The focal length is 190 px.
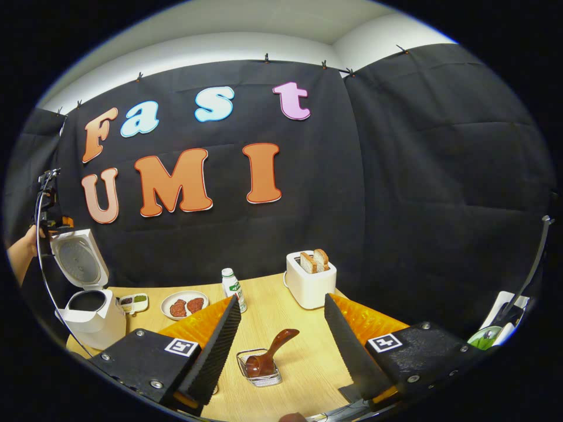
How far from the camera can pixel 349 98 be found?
0.88 meters

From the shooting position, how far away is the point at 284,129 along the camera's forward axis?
0.82 meters

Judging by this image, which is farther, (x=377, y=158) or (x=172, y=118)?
(x=377, y=158)

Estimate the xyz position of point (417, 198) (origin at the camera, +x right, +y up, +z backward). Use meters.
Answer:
(0.585, 0.062, -0.653)

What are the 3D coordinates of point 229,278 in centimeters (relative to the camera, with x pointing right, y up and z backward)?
(-16.0, -23.7, -52.9)

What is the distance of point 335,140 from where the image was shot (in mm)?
892

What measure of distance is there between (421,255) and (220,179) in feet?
3.20

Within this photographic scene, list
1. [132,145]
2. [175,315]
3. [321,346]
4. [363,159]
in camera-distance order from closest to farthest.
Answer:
[321,346], [175,315], [132,145], [363,159]

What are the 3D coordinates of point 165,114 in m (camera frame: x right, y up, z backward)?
(-0.548, 0.529, -0.656)

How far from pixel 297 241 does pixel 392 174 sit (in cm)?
59.7

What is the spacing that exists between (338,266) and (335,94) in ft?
3.70

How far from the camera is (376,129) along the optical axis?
0.78 meters

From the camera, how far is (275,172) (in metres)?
0.84

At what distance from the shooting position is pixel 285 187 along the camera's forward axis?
0.86 m

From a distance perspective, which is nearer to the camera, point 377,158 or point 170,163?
point 170,163

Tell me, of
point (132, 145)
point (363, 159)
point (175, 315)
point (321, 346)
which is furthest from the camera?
point (363, 159)

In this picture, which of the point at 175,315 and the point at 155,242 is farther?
the point at 155,242

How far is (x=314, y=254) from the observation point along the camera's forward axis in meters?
0.61

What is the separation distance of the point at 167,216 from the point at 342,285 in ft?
3.40

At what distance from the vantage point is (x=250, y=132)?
0.79 metres

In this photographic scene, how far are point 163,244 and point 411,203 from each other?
3.799 ft

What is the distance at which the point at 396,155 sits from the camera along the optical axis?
717mm

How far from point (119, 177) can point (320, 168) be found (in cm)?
100.6
